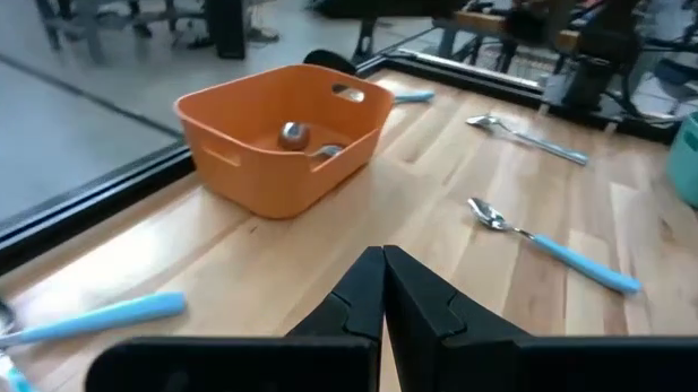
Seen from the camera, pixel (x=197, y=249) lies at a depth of twenty-nine centimetres.
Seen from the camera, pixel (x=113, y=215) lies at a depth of thirty-two centimetres.
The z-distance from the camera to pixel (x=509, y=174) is forty-five centimetres.
